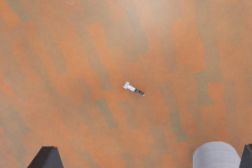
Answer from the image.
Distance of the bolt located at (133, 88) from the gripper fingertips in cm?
9.3 centimeters
